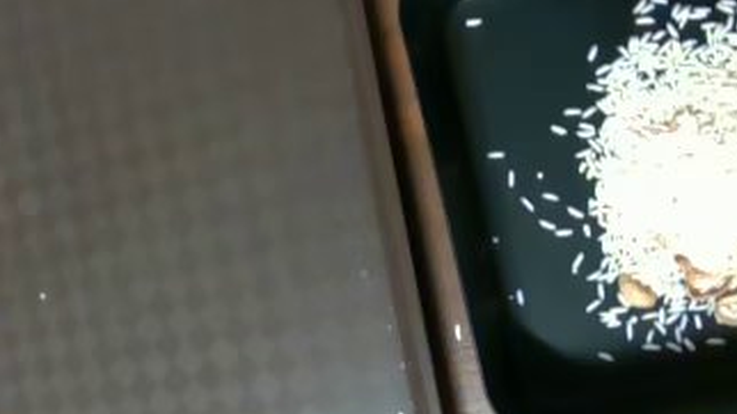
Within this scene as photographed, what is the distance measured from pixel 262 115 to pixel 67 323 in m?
0.140

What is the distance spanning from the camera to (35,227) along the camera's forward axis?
36.2cm

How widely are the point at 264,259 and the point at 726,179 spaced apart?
0.189m

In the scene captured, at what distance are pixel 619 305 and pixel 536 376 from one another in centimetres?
4.3

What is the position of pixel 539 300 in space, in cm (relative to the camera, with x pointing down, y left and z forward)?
(3.8, -6.8, 29.3)

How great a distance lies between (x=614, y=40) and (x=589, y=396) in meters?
0.139

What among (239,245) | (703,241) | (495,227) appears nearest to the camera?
(703,241)

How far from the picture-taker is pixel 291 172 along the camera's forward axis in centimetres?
32.4

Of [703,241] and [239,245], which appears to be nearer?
[703,241]

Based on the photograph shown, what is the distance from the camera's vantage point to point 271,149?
12.89 inches

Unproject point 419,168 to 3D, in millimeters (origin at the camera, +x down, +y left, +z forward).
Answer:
(-16, -21, 307)

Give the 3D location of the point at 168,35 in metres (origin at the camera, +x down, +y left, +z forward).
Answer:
(-0.077, 0.091, 0.344)

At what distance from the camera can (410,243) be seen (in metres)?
0.308

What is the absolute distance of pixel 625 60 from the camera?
0.286 meters

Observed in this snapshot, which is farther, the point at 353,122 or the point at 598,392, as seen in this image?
the point at 353,122

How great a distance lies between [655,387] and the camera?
0.279m

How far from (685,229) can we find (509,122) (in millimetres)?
79

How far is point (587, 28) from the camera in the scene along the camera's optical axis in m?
0.291

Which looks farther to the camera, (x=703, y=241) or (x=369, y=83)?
(x=369, y=83)

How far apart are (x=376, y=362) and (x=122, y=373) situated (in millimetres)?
125

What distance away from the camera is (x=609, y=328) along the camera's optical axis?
0.284m

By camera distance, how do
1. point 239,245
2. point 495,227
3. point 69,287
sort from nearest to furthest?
1. point 495,227
2. point 239,245
3. point 69,287

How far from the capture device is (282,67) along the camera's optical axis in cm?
32.7
